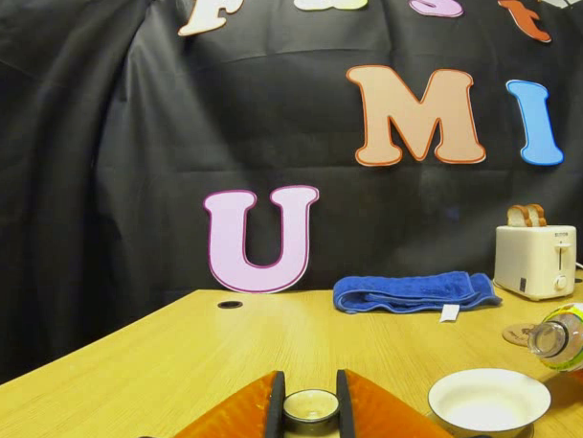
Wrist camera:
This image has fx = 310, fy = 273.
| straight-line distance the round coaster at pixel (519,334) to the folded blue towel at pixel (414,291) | 25.5cm |
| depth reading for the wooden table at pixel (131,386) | 23.7cm |
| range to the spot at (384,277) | 64.7cm |
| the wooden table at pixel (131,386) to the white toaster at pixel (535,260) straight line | 66.6cm |
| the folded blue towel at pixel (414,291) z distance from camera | 54.7cm |
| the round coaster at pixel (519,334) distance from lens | 30.2cm |
